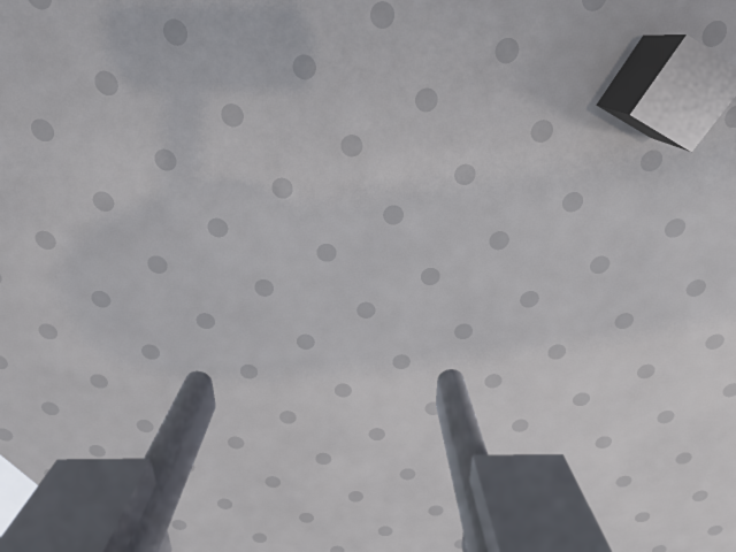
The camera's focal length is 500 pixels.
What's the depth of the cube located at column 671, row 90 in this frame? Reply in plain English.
Around 0.195 m.
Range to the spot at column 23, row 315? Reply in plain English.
Roughly 0.276 m from the viewpoint.
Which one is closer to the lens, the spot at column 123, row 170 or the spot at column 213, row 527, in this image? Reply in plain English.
Should be the spot at column 123, row 170.
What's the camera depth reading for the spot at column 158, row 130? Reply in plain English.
Somewhere near 0.233 m.
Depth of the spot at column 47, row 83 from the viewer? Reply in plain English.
0.224 m.
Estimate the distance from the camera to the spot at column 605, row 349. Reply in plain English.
It's roughly 0.287 m from the lens.
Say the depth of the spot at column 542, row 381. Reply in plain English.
Estimated at 0.296 m.
